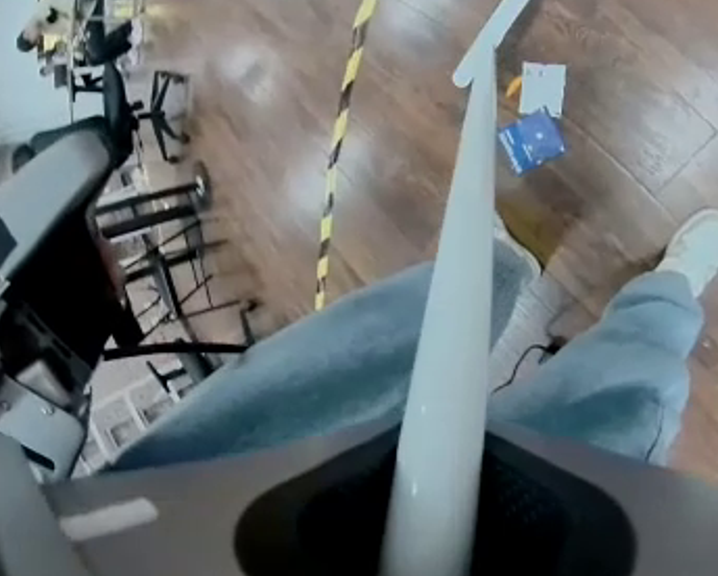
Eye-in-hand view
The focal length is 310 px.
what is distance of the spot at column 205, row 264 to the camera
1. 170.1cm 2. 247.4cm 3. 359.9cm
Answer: 2
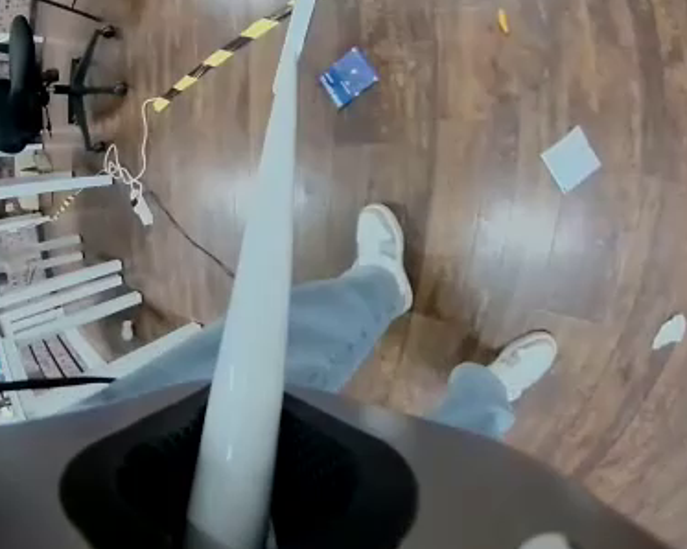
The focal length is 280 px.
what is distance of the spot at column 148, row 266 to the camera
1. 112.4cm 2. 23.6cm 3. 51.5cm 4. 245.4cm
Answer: 1
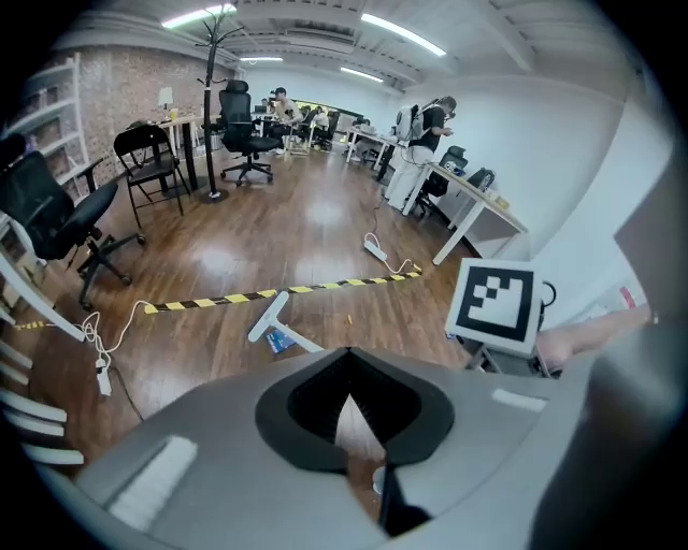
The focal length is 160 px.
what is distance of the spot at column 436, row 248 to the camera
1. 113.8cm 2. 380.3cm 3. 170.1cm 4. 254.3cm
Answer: 3
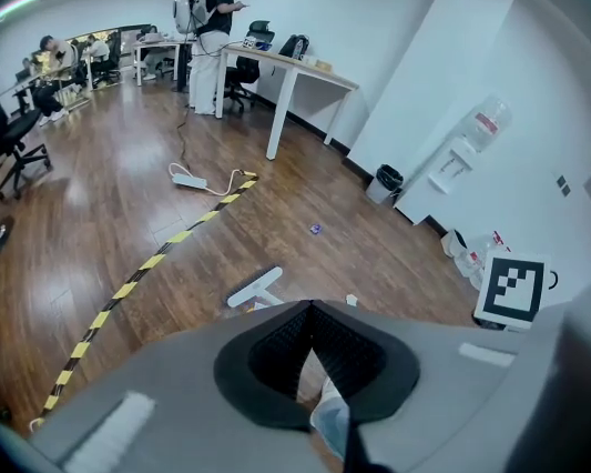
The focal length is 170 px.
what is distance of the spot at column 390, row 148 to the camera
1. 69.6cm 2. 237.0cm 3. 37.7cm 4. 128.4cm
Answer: 4
